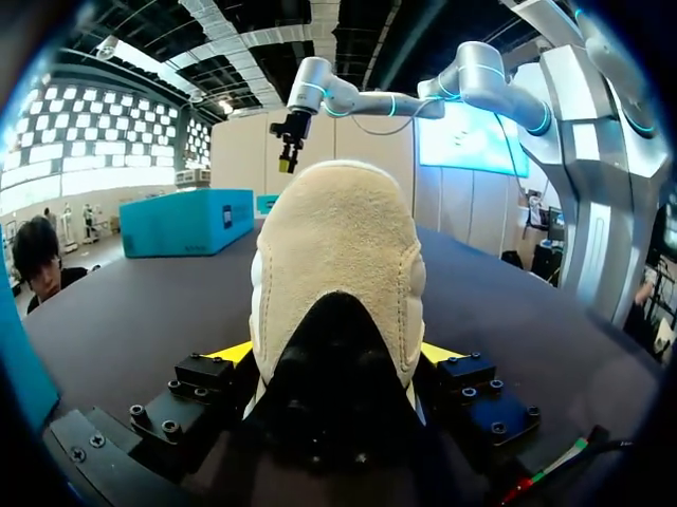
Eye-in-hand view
The spot at pixel 422,206 or the spot at pixel 368,279, farther from camera?
The spot at pixel 422,206

Distance, the spot at pixel 217,152 to the spot at pixel 510,200? Roughly is fine. Don't use digits.
Three hundred seventy-six centimetres

Estimate how far from the lens the spot at pixel 510,200 is. Roughly is fine. Don't use digits.
Two hundred nineteen centimetres

distance from camera to the spot at pixel 217,152? Roughly is fine. Don't use digits.
Two hundred twenty-five centimetres

